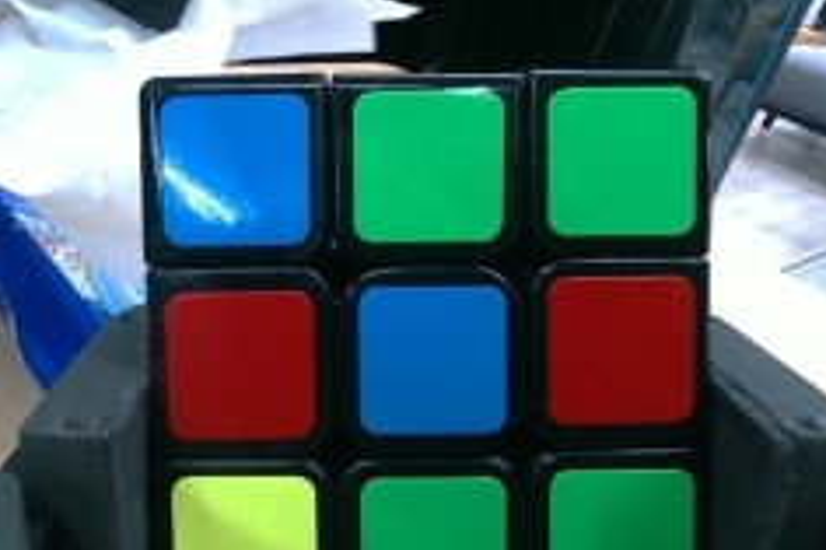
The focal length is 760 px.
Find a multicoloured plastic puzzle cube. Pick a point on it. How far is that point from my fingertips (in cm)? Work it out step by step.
Where the fingertips would meet: pixel (404, 349), depth ≈ 11.2 cm
Multicoloured plastic puzzle cube: pixel (425, 232), depth ≈ 7.9 cm
Ahead = object depth - fingertip depth = 7.9 - 11.2 = -3.3 cm
Right of the fingertips ≈ 0.0 cm
Down from the fingertips ≈ -1.4 cm
Total distance = √(ahead² + right² + down²) = √((-3.3)² + 0.0² + (-1.4)²) = 3.6 cm
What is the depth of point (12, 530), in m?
0.060
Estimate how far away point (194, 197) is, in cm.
7.8
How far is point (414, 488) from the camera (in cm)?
8.0
